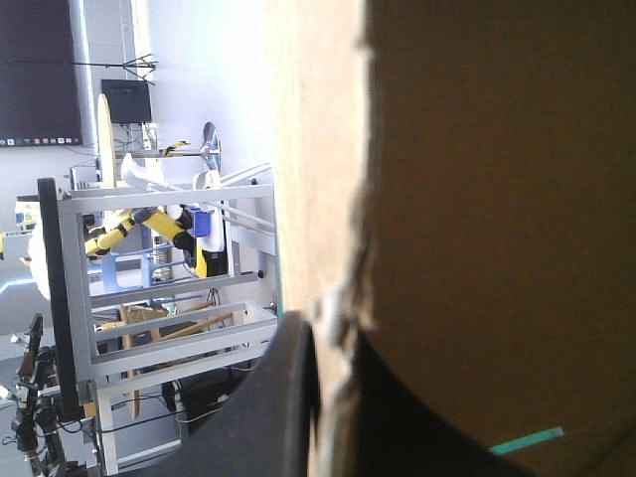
Input: What is the distance between the camera and point (41, 60) (metres)? Answer in JSON.
Output: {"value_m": 4.20}
Input: Estimate how far point (29, 41) lies from point (53, 71) in the physical scene. Give it in metres. Answer in JSON.
Output: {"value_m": 0.28}
Input: Nearer to camera: point (172, 273), or point (394, 393)? Answer in JSON.
Output: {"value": "point (394, 393)"}
Input: Depth of point (52, 32) from the viewer (metres)? Answer in JSON.
Output: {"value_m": 4.21}
Input: Are the camera and point (29, 41) separated by more than 2 m? Answer in JSON.
Output: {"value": true}
Input: What depth would a depth sensor at the camera report for point (53, 71) (metres)? Answer in JSON.
Output: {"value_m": 4.25}
Input: Distance from point (394, 393) to point (28, 116) (metres)? Answer in JSON.
Output: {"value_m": 4.86}
